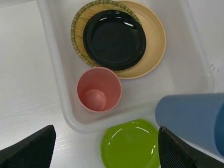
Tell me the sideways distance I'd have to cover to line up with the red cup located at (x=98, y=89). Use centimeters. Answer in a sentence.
Taken left-right from the claw, the red cup located at (x=98, y=89) is located 3.2 centimeters to the left.
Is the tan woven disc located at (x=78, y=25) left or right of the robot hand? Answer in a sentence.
In this image, the tan woven disc located at (x=78, y=25) sits on the gripper's left.
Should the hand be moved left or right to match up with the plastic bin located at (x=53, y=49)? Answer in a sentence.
Relative to the end effector, the plastic bin located at (x=53, y=49) falls on the left.
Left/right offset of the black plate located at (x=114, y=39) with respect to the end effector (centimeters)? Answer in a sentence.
The lateral move that lines the hand up with the black plate located at (x=114, y=39) is 0.3 centimeters to the right.
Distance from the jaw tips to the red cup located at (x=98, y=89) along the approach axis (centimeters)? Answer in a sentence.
Moving straight along its axis, the tool tip reaches the level of the red cup located at (x=98, y=89) after 28.0 centimeters.
